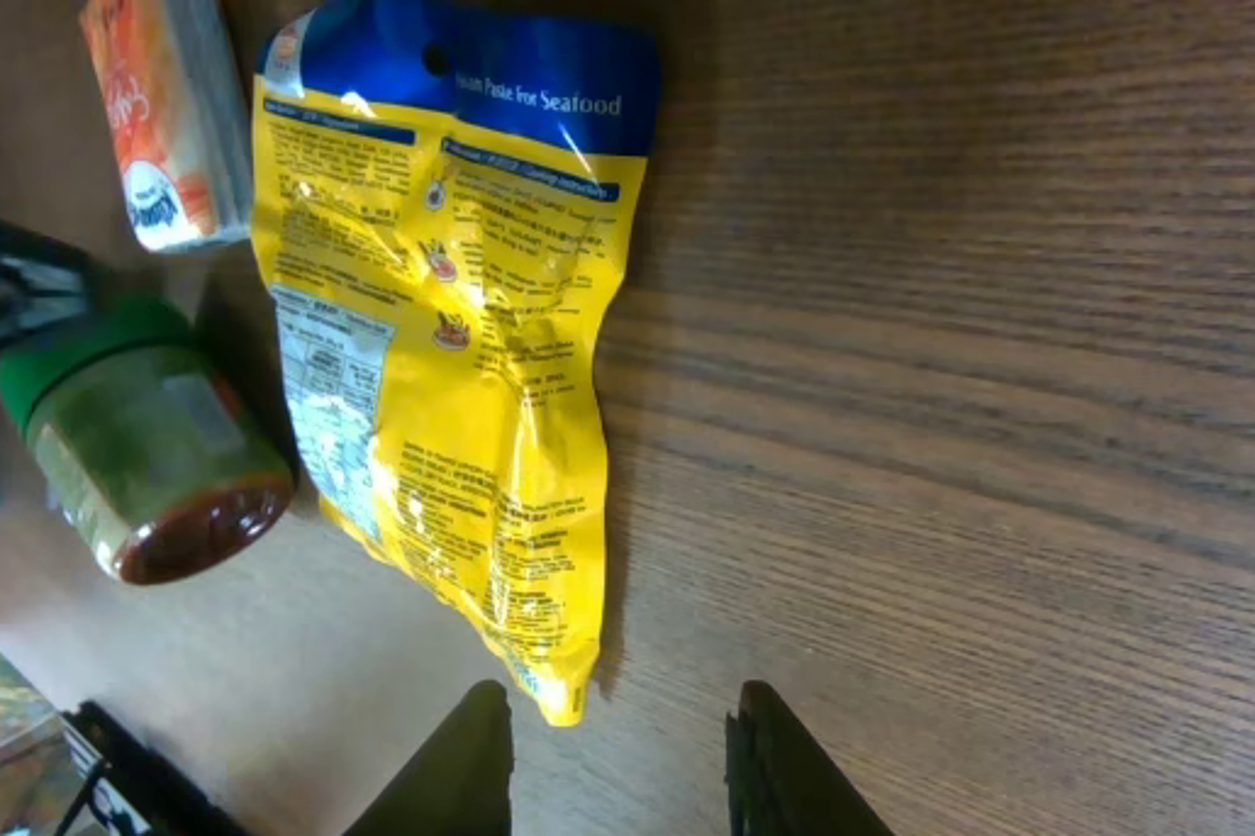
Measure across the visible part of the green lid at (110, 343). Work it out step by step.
Actual span ≈ 6.5 cm
Endpoints: (4, 400), (174, 310)
Span in the image = √((174 − 4)² + (400 − 310)²) = 192 px
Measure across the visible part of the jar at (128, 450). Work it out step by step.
Actual span ≈ 6.7 cm
Endpoints: (53, 493), (233, 390)
Span in the image = √((233 − 53)² + (493 − 390)²) = 207 px
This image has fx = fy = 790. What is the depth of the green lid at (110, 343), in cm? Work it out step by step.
Depth = focal length × actual span ÷ span in the image = 790 × 6.5 ÷ 192 = 26.7 cm
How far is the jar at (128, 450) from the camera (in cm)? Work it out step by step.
Depth = focal length × actual span ÷ span in the image = 790 × 6.7 ÷ 207 = 25.6 cm
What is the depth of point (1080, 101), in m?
0.114
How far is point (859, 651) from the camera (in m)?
0.164
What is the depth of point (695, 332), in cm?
16.7
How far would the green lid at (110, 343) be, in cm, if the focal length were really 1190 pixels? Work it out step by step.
Depth = focal length × actual span ÷ span in the image = 1190 × 6.5 ÷ 192 = 40.3 cm
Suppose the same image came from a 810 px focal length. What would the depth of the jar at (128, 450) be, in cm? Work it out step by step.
Depth = focal length × actual span ÷ span in the image = 810 × 6.7 ÷ 207 = 26.2 cm
